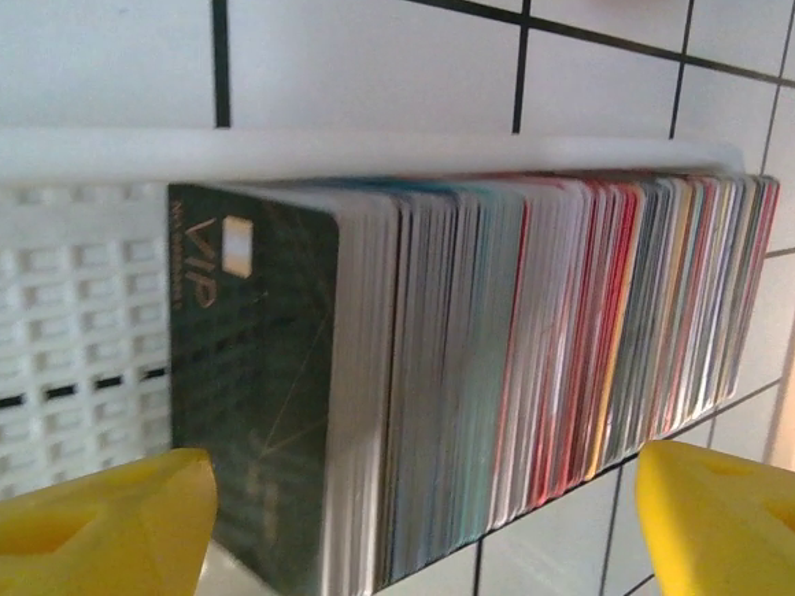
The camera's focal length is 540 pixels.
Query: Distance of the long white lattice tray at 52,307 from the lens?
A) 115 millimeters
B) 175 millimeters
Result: A)
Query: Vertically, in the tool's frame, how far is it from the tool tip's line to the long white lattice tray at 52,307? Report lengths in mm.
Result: Up 15 millimeters
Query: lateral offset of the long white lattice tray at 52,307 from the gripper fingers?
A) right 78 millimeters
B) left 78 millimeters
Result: B)
